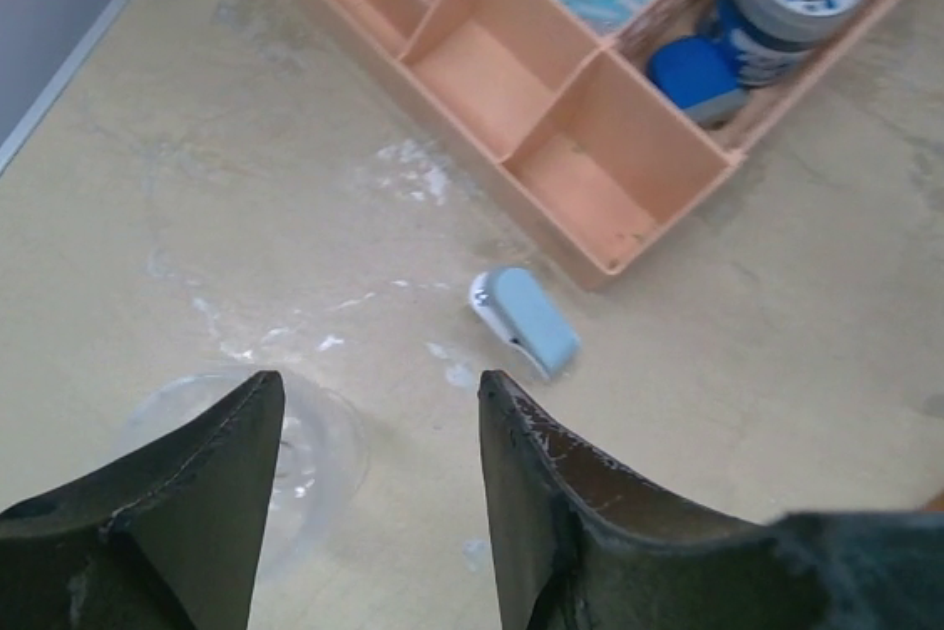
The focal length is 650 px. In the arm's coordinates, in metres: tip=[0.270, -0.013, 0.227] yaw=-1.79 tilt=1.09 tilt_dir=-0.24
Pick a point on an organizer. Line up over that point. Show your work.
Organizer: at (548, 109)
Going straight down, the gripper lands at: (382, 422)
Gap right in the image ≈ 0.080 m
Gap up in the image ≈ 0.148 m
Image right, in the arm's axes = (cos(yaw), sin(yaw)) = (cos(-1.79), sin(-1.79)) = (-0.217, -0.976)
Image up, in the arm's axes = (-sin(yaw), cos(yaw)) = (0.976, -0.217)
Move = gap right · image right + gap up · image up = 0.080 · (-0.217, -0.976) + 0.148 · (0.976, -0.217) = (0.127, -0.110) m
Target = tip + move = (0.270, -0.013) + (0.127, -0.110) = (0.397, -0.123) m
Distance to move = √(0.127² + (-0.110)²) = 0.168 m
Lined up to begin with (within 0.02 m)? 0.168 ≥ 0.02, so no
